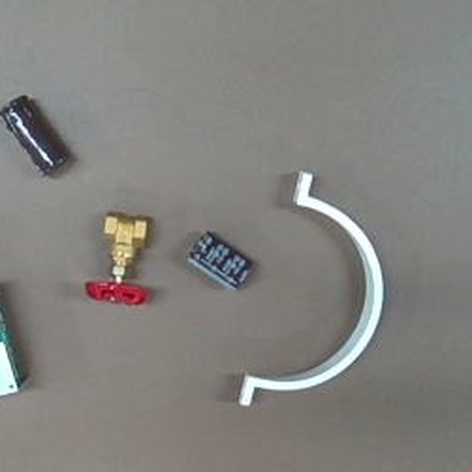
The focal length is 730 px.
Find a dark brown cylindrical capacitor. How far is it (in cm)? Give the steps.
Location: (23, 117)
Edge pixels: (10, 102), (59, 166)
Span in pixels = sqrt((59 - 10)**2 + (166 - 102)**2) = 81 px
Actual span ~ 6.3 cm
Depth = focal length * actual span / span in pixels = 730 * 6.3 / 81 = 56.8 cm
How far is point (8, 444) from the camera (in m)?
0.662
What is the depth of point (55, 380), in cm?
64.7
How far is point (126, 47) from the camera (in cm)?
58.6
